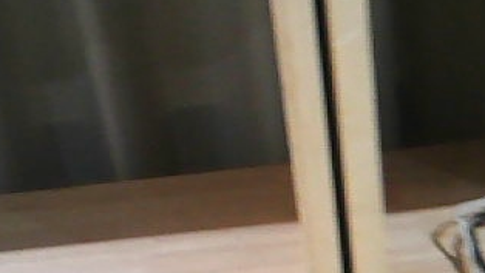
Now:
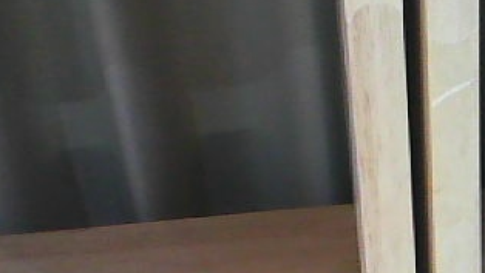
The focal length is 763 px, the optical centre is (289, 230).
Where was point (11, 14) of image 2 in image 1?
[2, 1]
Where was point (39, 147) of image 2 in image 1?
[28, 119]
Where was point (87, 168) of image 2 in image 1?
[70, 138]
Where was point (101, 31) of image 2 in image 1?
[81, 15]
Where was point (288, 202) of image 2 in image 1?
[249, 166]
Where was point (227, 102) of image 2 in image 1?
[194, 78]
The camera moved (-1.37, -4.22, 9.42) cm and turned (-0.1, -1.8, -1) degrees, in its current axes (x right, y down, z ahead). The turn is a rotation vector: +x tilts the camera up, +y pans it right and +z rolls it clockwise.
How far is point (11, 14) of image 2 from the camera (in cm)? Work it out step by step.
Match in image 1: (2, 1)
Lens distortion: small
Without the rotation = (2, 1) rotated by (0.1, 1.8, 1) degrees = (33, -3)
Disparity in x = 33 − 11 = 22 px
Pixels from centre = 33 − 289 = -256 px
Depth = (focal length × move right − pixels from centre × move ahead) ÷ disparity = (763 × (-1.37) − (-256) × 9.42) ÷ 22 = (-1045.31 − (-2411.52)) ÷ 22 = 1366.21 ÷ 22 = 62.1 cm
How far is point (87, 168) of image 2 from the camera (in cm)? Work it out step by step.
Match in image 1: (70, 138)
Lens distortion: small
Without the rotation = (70, 138) rotated by (0.1, 1.8, 1) degrees = (97, 134)
Disparity in y = 134 − 168 = -34 px
Pixels from centre = 134 − 230 = -96 px
Depth = (focal length × move down − pixels from centre × move ahead) ÷ disparity = (763 × (-4.22) − (-96) × 9.42) ÷ (-34) = (-3219.86 − (-904.32)) ÷ (-34) = -2315.54 ÷ (-34) = 68.1 cm
